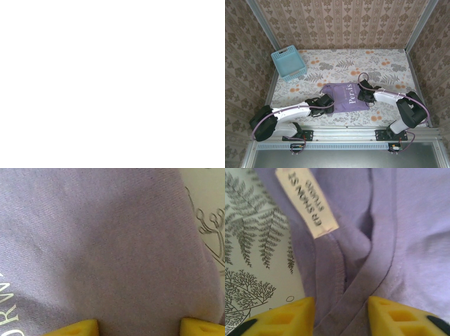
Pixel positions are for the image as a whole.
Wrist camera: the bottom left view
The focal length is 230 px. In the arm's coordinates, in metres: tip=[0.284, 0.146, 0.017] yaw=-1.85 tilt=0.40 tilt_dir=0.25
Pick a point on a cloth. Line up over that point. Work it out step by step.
Cloth: pixel (136, 295)
Spot straight below the gripper: (141, 329)
Error right in the image ≈ -0.001 m
Error up in the image ≈ 0.014 m
Image right, in the arm's axes = (cos(yaw), sin(yaw)) = (cos(-1.85), sin(-1.85)) = (-0.276, -0.961)
Image up, in the arm's axes = (-sin(yaw), cos(yaw)) = (0.961, -0.276)
Move = error right × image right + error up × image up = -0.001 × (-0.276, -0.961) + 0.014 × (0.961, -0.276) = (0.014, -0.003) m
Target = tip + move = (0.284, 0.146) + (0.014, -0.003) = (0.298, 0.143) m
Distance to move = √(0.014² + (-0.003)²) = 0.014 m
Already lined up (within 0.02 m)? 0.014 < 0.02, so yes
